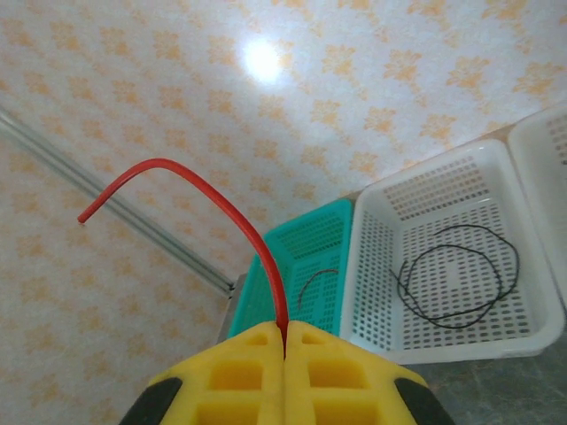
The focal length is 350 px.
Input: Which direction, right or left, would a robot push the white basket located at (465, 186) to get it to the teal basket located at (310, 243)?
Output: Left.
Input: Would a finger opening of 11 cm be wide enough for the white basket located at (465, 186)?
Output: No.
